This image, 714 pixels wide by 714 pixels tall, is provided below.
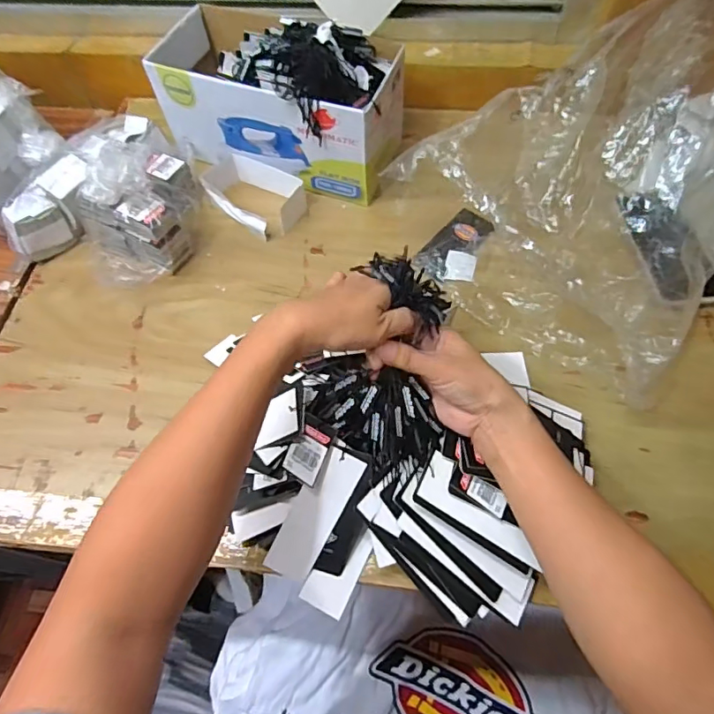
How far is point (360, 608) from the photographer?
67.1 centimetres

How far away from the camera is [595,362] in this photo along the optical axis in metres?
0.504

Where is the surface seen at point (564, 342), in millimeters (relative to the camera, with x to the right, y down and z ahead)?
(206, -15, 509)

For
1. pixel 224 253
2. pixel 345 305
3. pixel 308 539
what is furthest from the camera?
pixel 224 253

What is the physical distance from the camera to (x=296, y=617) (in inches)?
25.76

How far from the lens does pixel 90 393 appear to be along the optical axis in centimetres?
52.8

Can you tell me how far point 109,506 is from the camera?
29.8 cm

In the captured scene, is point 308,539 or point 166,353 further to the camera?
point 166,353

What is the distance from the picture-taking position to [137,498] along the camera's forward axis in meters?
0.293

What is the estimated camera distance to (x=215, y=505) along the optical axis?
0.309 m

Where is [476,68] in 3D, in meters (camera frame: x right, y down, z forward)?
(0.156, -0.378, 0.655)

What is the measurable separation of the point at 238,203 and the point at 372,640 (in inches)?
22.55

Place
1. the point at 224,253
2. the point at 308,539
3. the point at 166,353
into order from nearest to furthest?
the point at 308,539
the point at 166,353
the point at 224,253

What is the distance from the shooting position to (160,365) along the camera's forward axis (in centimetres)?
54.6

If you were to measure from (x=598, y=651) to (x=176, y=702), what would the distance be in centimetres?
87.5

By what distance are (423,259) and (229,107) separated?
0.924 feet

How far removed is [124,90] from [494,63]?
0.544 m

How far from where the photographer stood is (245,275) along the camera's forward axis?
1.962 feet

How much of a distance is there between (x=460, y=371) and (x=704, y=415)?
0.932 feet

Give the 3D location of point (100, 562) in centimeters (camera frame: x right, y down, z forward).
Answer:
(-13.6, 10.9, 27.9)

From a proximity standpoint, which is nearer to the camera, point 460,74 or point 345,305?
point 345,305

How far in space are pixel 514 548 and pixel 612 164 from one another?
0.311 m

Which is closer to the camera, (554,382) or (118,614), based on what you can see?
(118,614)
